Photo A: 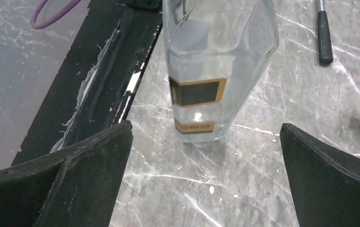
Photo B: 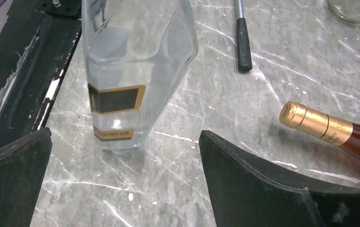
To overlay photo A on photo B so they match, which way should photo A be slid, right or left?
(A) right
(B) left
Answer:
B
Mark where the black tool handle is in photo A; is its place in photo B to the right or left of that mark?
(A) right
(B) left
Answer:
B
